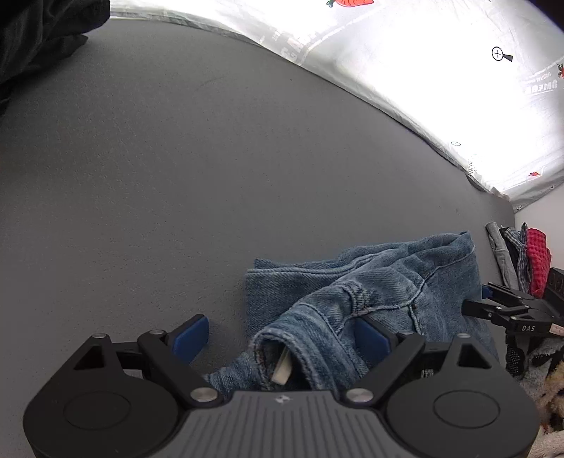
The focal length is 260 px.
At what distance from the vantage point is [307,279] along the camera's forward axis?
16.6 cm

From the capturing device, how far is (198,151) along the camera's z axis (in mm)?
203

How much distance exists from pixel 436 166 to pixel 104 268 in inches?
24.52

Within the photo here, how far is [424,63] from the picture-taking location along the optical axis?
1.042 ft

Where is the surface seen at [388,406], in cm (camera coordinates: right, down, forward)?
(2.7, 3.8, 5.4)

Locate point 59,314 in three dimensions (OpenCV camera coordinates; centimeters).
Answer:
(-13.3, 3.5, 11.3)

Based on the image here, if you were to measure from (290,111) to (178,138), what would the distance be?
0.155 metres

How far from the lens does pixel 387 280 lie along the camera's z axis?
164mm

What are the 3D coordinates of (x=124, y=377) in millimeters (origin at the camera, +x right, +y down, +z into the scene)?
(-46, 35, 61)

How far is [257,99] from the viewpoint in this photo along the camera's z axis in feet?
0.881

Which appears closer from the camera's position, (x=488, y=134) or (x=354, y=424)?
(x=354, y=424)

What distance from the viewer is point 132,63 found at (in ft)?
0.660

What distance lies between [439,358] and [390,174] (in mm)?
331

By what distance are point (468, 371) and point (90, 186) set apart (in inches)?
9.06

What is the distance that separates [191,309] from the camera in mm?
158

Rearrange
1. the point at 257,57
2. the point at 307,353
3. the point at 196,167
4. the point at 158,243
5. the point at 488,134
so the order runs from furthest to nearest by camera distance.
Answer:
the point at 488,134 → the point at 257,57 → the point at 196,167 → the point at 158,243 → the point at 307,353

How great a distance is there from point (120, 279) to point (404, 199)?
0.360 meters

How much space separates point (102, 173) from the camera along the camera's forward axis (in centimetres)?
15.5

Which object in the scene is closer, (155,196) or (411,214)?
(155,196)

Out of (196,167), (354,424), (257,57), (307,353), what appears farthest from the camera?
(257,57)

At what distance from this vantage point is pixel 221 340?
16.0cm

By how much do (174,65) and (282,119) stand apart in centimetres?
15.1

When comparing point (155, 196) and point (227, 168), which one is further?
point (227, 168)
